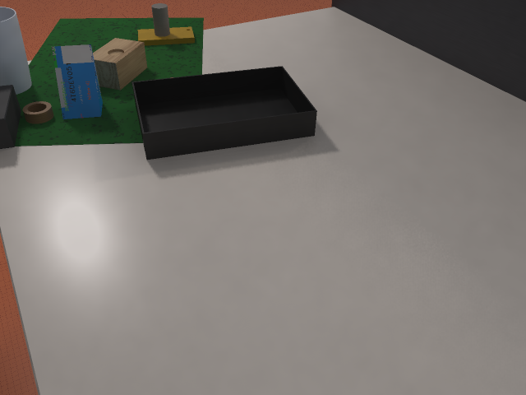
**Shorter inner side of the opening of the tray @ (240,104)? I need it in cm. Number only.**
18.0

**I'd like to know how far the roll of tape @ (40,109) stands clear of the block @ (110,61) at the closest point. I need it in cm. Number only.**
11.9

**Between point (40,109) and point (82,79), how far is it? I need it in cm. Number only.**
9.9

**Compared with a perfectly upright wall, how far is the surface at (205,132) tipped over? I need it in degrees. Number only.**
0

